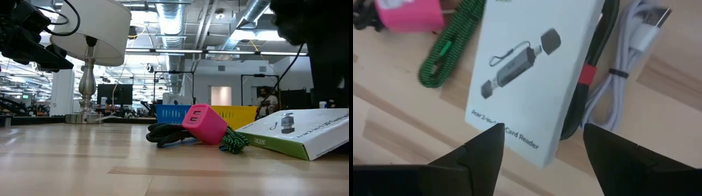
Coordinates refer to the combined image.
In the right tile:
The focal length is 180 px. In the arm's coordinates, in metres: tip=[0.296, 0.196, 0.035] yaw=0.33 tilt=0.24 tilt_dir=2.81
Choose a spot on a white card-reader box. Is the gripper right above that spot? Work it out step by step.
White card-reader box: pixel (535, 77)
Where the gripper would land: (546, 125)
Gap right in the image ≈ -0.008 m
Gap up in the image ≈ 0.031 m
Image right, in the arm's axes = (cos(yaw), sin(yaw)) = (cos(0.33), sin(0.33)) = (0.946, 0.324)
Image up, in the arm's axes = (-sin(yaw), cos(yaw)) = (-0.324, 0.946)
Move = gap right * image right + gap up * image up = -0.008 * (0.946, 0.324) + 0.031 * (-0.324, 0.946) = (-0.018, 0.027) m
Goal = tip + move = (0.296, 0.196) + (-0.018, 0.027) = (0.278, 0.223) m
Length of the move = sqrt((-0.018)^2 + 0.027^2) = 0.032 m
Lined up (within 0.02 m)? 0.032 >= 0.02, so no
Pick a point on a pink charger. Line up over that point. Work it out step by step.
Pink charger: pixel (408, 13)
Where the gripper would land: (546, 125)
Gap right in the image ≈ -0.099 m
Gap up in the image ≈ 0.074 m
Image right, in the arm's axes = (cos(yaw), sin(yaw)) = (cos(0.33), sin(0.33)) = (0.946, 0.324)
Image up, in the arm's axes = (-sin(yaw), cos(yaw)) = (-0.324, 0.946)
Move = gap right * image right + gap up * image up = -0.099 * (0.946, 0.324) + 0.074 * (-0.324, 0.946) = (-0.118, 0.038) m
Goal = tip + move = (0.296, 0.196) + (-0.118, 0.038) = (0.178, 0.234) m
Length of the move = sqrt((-0.118)^2 + 0.038^2) = 0.124 m
Lined up before moving (within 0.02 m)? 0.124 >= 0.02, so no
